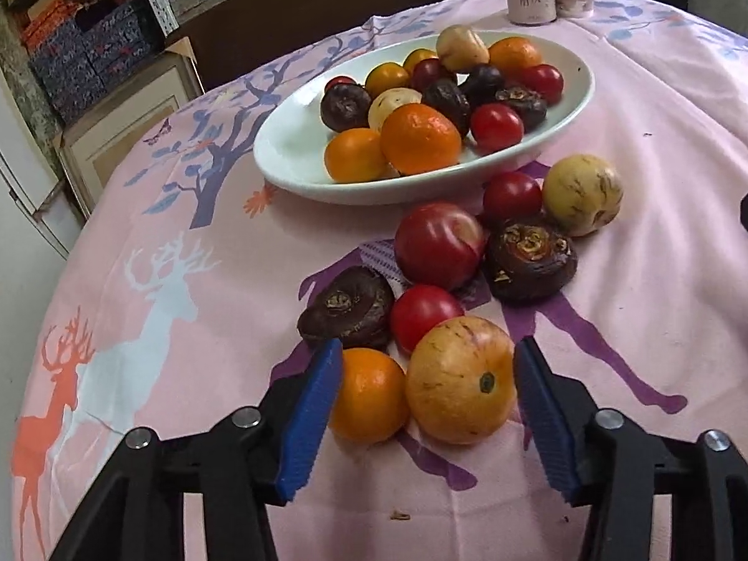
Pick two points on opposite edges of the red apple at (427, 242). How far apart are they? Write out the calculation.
Real size: about 3.9 cm
Edge pixels: (395, 236), (483, 253)
Size in the image = sqrt((483 - 395)^2 + (253 - 236)^2) = 90 px
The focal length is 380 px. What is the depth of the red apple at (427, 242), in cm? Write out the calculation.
Depth = focal length * real size / size in the image = 380 * 3.9 / 90 = 16.5 cm
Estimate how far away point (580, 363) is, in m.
0.141
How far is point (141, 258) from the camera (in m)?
0.250
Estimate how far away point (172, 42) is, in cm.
87.6
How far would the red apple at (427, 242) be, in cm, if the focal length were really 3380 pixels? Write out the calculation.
Depth = focal length * real size / size in the image = 3380 * 3.9 / 90 = 146.5 cm
